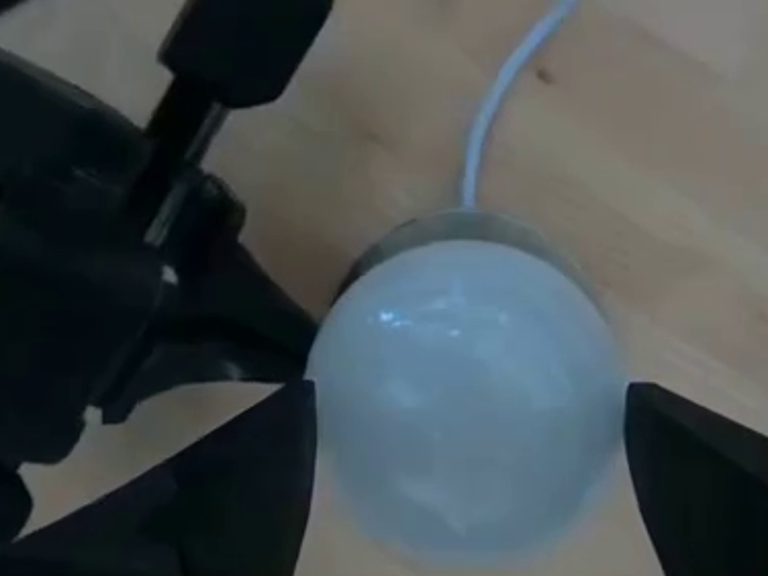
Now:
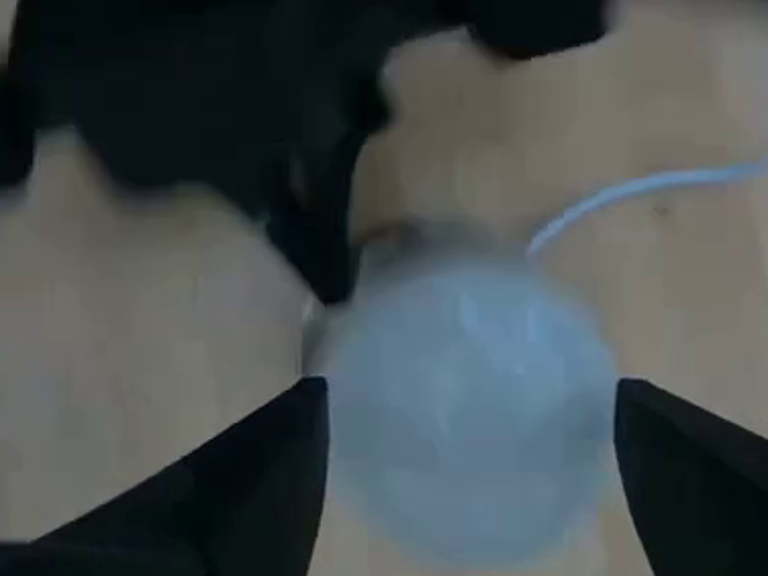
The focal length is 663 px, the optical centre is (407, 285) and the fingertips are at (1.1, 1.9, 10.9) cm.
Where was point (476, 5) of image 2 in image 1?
[212, 77]
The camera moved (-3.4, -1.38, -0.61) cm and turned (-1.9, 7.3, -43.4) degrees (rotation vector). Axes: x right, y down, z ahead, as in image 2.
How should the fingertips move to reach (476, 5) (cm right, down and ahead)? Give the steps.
In image 1: (212, 77)
Lens distortion: small
Without the rotation = (212, 77) rotated by (1.9, -7.3, 43.4) degrees = (338, -64)
Parallax in x = 338 - 476 = -138 px
Pixels from centre = 338 - 407 = -69 px
Depth = (focal length * move right - pixels from centre * move ahead) / parallax = (663 * (-3.4) - (-69) * (-0.61)) / (-138) = (-2254.2 - 42.09) / (-138) = -2296.29 / (-138) = 16.6 cm
Right of the camera = (x - centre x) * depth / focal length = (476 - 407) * 16.6 / 663 = 1.7 cm
Down from the camera = (y - centre y) * depth / focal length = (5 - 285) * 16.6 / 663 = -7.0 cm
From the fingertips = (right, down, depth) - fingertips = (1.7, -7.0, 16.6) - (1.1, 1.9, 10.9) = (0.6, -8.9, 5.7) cm
Is that point where the fingertips would close? no
